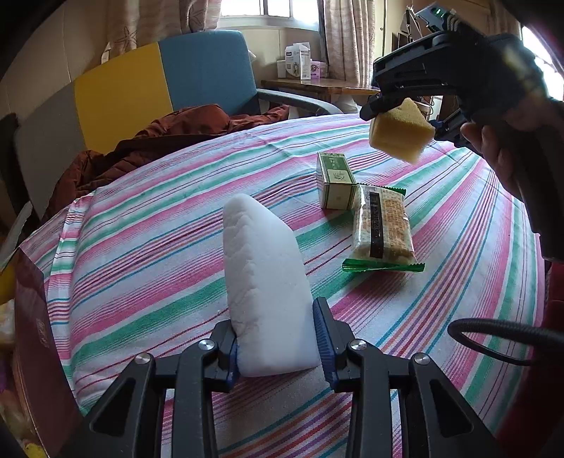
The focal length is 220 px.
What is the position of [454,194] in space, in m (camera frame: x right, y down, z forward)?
(0.245, -0.073, 0.226)

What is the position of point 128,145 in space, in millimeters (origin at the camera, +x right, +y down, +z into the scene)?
(-338, -224, 353)

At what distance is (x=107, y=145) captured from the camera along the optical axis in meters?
0.552

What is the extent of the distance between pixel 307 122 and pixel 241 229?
0.378 m

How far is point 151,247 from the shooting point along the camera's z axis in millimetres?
172

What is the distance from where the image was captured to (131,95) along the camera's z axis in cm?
50.8

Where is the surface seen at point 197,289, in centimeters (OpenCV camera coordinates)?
(-5.9, 3.1, 14.5)

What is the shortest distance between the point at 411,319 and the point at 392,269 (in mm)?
43

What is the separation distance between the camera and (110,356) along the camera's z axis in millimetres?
102

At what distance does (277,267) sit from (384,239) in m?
0.087

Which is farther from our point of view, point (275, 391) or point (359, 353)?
point (275, 391)

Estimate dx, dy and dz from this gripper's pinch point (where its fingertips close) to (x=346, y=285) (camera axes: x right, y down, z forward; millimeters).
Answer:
(46, -7, 14)

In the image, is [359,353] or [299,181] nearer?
[359,353]

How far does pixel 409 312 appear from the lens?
12.5cm

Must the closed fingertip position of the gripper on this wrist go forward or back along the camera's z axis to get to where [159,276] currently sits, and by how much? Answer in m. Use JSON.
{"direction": "forward", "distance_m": 0.021}

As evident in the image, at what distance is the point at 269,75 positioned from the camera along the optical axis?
995mm

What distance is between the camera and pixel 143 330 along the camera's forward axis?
0.119 m

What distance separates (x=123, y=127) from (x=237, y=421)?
2.989 feet

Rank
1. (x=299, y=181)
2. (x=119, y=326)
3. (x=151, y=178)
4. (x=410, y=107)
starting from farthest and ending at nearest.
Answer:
1. (x=151, y=178)
2. (x=299, y=181)
3. (x=410, y=107)
4. (x=119, y=326)

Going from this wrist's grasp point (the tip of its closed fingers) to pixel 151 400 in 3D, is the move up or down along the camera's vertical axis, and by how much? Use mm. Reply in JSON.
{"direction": "down", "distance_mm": 17}

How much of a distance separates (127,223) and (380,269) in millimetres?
251

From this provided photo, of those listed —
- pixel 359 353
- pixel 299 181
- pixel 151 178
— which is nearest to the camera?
pixel 359 353

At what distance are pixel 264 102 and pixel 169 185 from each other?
0.853 metres

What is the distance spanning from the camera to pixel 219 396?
0.096 meters

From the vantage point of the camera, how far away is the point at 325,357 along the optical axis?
0.077 m

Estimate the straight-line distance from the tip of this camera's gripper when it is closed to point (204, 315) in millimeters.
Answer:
51
